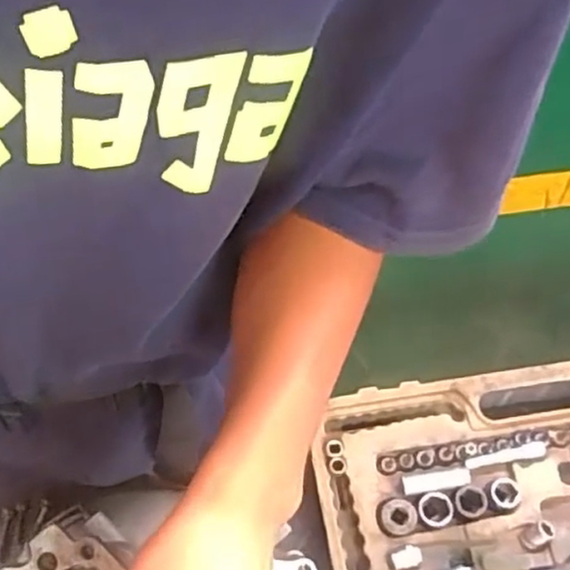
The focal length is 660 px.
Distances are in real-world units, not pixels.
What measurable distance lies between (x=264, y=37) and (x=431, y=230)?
0.472 feet

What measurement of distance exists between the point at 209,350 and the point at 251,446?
0.366 ft

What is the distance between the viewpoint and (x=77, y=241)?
0.947 feet

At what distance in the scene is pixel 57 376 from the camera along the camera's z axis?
14.39 inches

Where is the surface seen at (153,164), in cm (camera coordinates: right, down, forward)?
(-5.4, -4.7, 27.5)

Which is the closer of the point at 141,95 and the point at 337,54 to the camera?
the point at 141,95

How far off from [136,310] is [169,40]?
0.140 m

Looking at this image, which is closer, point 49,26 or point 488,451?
point 49,26

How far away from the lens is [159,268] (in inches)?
12.55

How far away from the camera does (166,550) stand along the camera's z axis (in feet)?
0.901

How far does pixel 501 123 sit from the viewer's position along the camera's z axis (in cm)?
33.3

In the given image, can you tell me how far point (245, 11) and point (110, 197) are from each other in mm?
87

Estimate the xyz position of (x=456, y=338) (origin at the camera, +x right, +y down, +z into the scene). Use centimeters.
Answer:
(38.3, 13.2, 155.6)

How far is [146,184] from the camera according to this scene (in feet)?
0.921

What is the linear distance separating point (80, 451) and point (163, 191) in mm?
243

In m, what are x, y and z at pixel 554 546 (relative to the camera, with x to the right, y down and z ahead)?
(0.251, 0.247, 0.614)

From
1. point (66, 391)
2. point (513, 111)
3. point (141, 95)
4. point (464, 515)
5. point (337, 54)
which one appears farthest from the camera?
point (464, 515)

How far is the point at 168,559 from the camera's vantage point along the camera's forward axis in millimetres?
272

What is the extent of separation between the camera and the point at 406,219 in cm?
35.3

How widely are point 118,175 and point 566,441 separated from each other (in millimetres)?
567

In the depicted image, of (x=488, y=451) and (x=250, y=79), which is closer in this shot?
(x=250, y=79)

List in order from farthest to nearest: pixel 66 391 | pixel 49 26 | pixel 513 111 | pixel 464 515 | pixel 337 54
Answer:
pixel 464 515, pixel 66 391, pixel 513 111, pixel 337 54, pixel 49 26

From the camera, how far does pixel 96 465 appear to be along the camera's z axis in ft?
1.548
